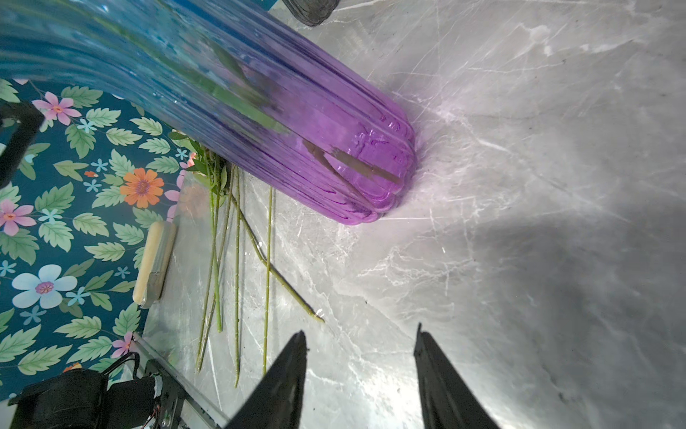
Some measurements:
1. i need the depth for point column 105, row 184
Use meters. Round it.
I'd say 0.62 meters.
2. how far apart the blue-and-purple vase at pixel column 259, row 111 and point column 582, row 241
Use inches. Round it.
About 7 inches.
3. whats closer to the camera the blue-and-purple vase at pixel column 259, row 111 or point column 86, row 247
Closer: the blue-and-purple vase at pixel column 259, row 111
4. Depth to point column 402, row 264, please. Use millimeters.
Around 189 millimeters.
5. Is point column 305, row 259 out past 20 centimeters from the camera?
Yes
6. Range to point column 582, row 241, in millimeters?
Roughly 127 millimeters from the viewpoint.
